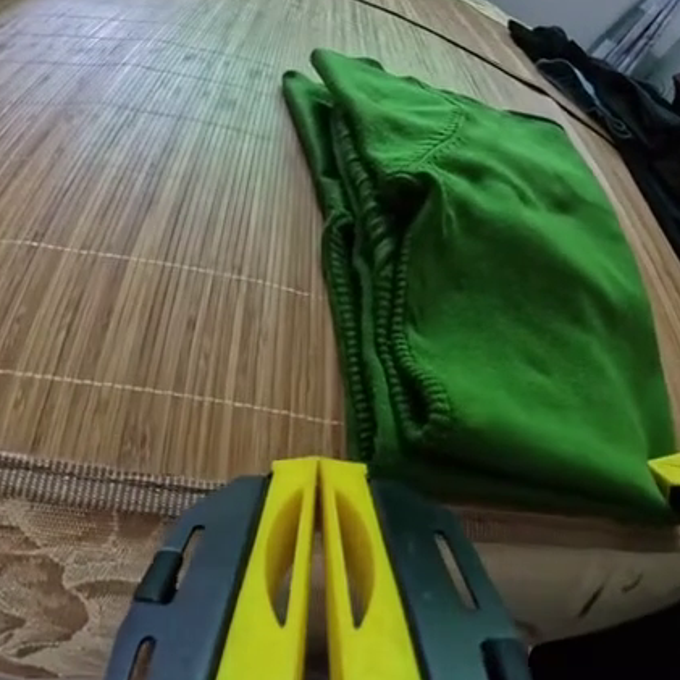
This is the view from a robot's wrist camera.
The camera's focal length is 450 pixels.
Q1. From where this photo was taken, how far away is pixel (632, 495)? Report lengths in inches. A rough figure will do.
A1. 12

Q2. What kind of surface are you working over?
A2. I'm working over a brown slatted mat with a fabric edge.

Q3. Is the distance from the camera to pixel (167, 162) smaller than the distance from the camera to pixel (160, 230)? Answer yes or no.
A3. No

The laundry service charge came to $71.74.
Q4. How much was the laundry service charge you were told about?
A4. The laundry service charge was $71.74.

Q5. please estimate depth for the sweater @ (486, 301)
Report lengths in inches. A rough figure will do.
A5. 14

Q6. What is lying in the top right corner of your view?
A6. There is a dark, crumpled piece of cloth that looks like clothing.

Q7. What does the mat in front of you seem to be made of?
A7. Thin bamboo or wooden strips

